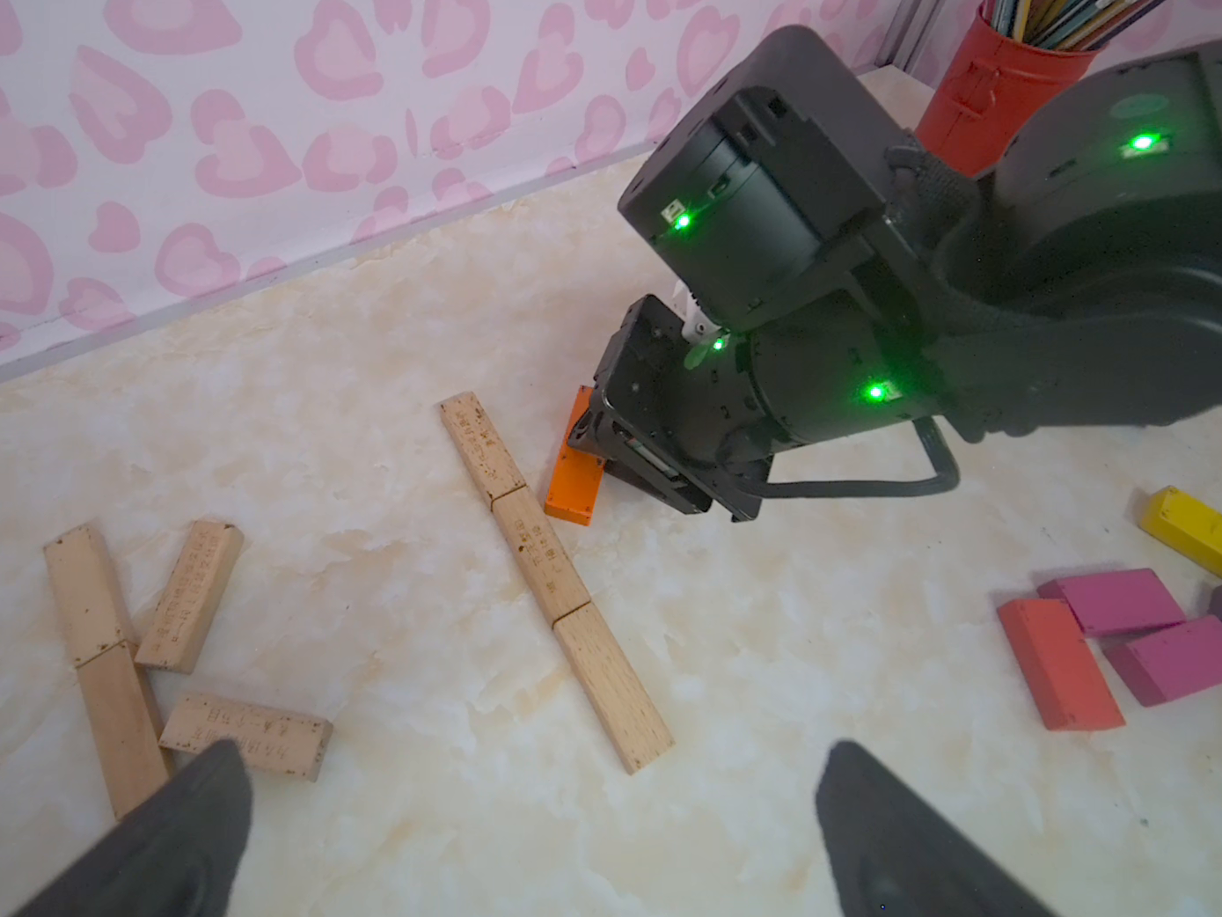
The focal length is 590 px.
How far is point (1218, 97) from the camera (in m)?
0.125
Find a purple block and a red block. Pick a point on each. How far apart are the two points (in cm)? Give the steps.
Purple block: at (1123, 601), depth ~ 32.3 cm
Red block: at (1057, 663), depth ~ 30.5 cm
Gap in the image plane ~ 5.8 cm
Depth gap = 32.3 - 30.5 = 1.8 cm
Total distance = sqrt(gap in the image plane**2 + depth gap**2) = sqrt(5.8**2 + 1.8**2) = 6.1 cm
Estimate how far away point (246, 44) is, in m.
0.385
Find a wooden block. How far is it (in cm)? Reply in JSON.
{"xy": [201, 572], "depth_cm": 32.4}
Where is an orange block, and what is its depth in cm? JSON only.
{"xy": [577, 476], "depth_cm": 36.1}
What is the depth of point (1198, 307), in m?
0.113
